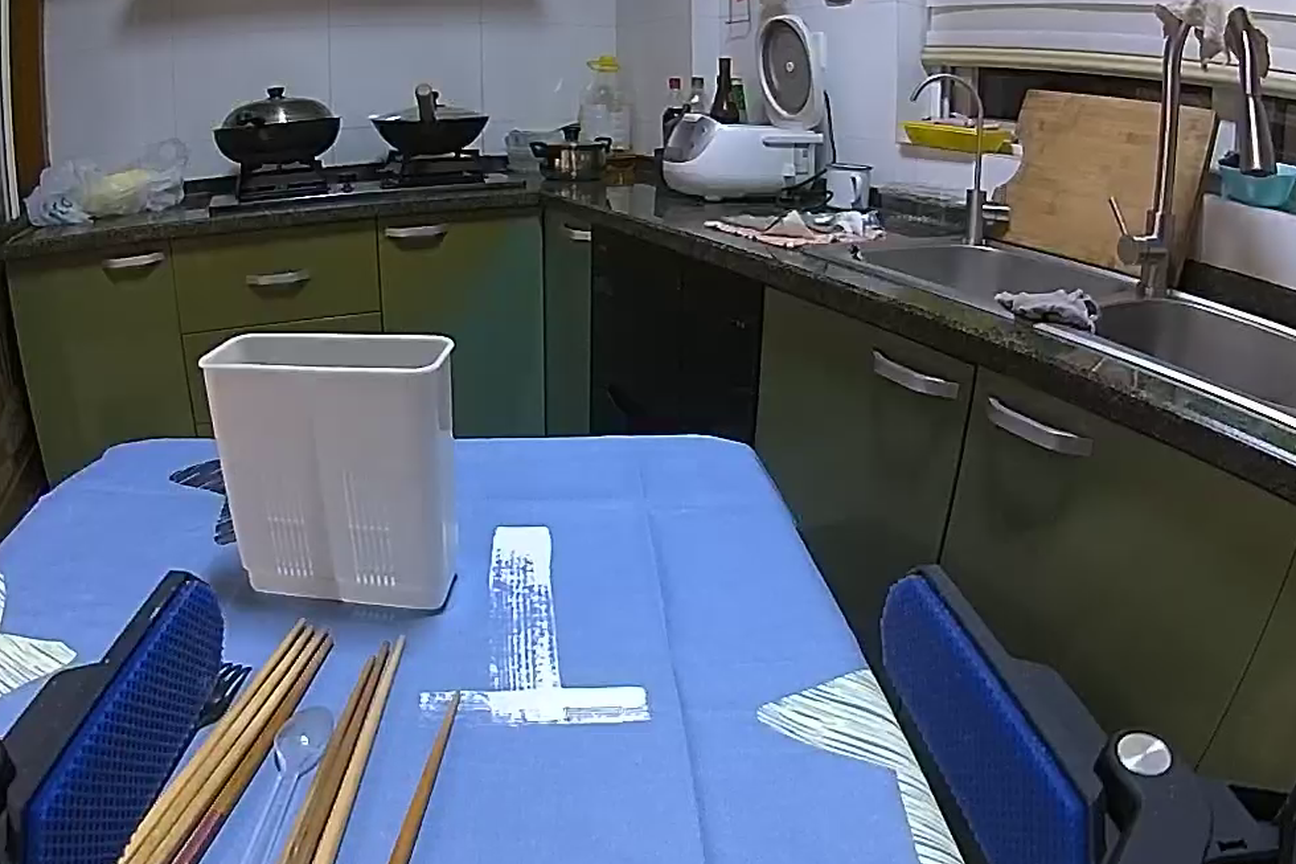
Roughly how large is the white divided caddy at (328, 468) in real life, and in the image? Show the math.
Real span ≈ 16.5 cm
Opposite edges: (326, 333), (331, 598)
Span in the image = sqrt((331 - 326)^2 + (598 - 333)^2) = 265 px
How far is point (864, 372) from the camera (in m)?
0.954
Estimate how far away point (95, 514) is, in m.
0.588
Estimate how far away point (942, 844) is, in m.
0.282
